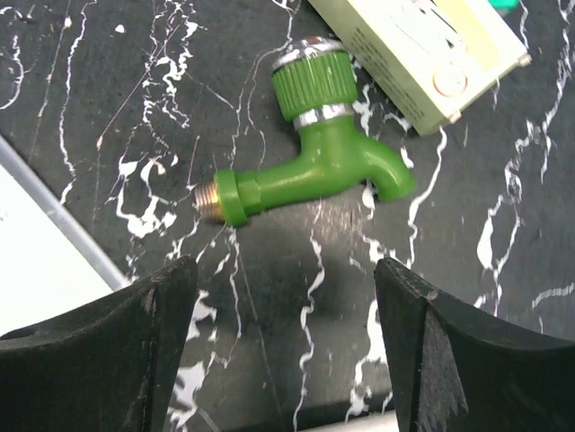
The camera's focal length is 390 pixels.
> what depth is the spot at (445, 135) at
Report lengths in millimeters.
~208 mm
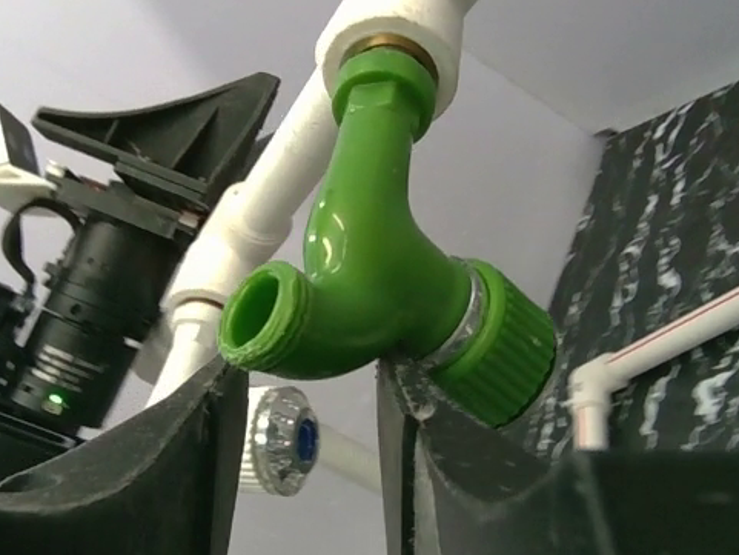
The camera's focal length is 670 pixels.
> what depth is the spot at (168, 262) at
Report lengths in millimeters.
~351 mm
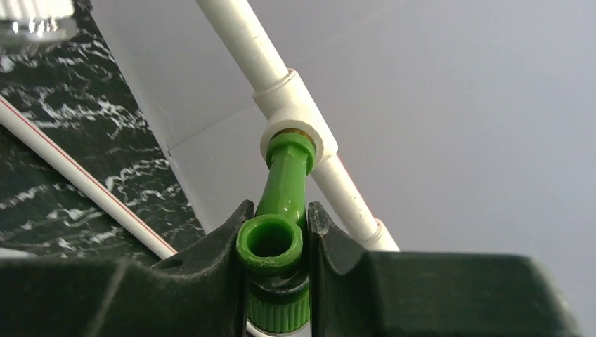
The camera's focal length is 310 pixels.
> what depth is the spot at (337, 237) at
Report lengths in millimeters.
~96 mm
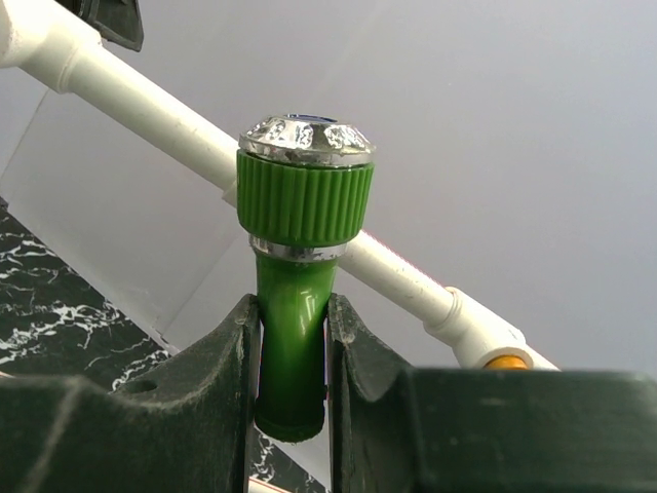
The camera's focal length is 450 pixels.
> what depth is the spot at (11, 126) at
Report lengths in millimeters.
~714 mm
